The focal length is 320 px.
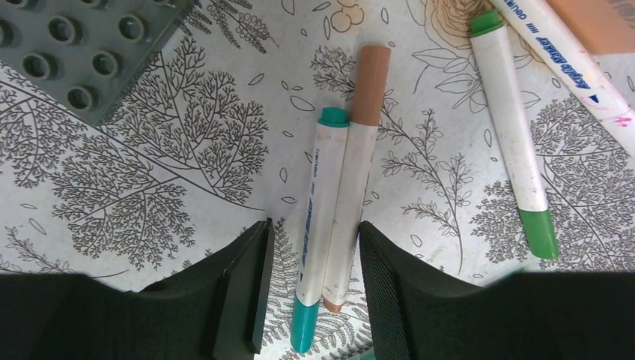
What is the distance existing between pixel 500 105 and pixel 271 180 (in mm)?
105

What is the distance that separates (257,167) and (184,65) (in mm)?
50

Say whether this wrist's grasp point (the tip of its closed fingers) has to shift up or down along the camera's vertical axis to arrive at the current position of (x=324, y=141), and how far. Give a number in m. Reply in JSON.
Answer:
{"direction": "up", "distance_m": 0.036}

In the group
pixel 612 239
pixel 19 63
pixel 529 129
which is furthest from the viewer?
pixel 612 239

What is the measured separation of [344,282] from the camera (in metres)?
0.16

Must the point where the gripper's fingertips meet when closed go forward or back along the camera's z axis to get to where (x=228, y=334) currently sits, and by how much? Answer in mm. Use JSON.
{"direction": "back", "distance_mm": 73}

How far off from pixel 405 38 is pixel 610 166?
12.4 centimetres

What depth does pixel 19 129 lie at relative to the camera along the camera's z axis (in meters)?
0.13

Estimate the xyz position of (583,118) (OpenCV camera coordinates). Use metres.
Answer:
(0.124, -0.031, 0.149)

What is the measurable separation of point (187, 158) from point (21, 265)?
0.09 m

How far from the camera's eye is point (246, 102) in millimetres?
133

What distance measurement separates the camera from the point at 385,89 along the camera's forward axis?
0.449 ft

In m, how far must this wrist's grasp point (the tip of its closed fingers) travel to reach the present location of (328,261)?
0.02

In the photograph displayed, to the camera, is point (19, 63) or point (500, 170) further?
point (500, 170)

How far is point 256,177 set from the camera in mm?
144

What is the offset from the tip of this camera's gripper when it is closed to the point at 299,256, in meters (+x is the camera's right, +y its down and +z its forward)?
(-0.008, 0.017, 0.009)

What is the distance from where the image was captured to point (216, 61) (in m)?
0.13

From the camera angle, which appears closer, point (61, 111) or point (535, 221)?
point (61, 111)

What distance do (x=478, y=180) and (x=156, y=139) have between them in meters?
0.15

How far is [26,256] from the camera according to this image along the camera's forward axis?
0.14 meters

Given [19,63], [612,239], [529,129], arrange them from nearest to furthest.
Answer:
[19,63] → [529,129] → [612,239]

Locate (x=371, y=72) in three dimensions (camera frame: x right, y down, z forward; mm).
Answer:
(21, -43, 126)

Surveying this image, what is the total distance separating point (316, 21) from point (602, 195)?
16.7 centimetres

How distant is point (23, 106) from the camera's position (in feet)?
0.41

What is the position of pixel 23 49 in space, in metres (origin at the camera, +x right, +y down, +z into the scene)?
(-0.103, -0.047, 0.111)

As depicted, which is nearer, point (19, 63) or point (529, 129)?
point (19, 63)

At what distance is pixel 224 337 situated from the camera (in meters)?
0.07
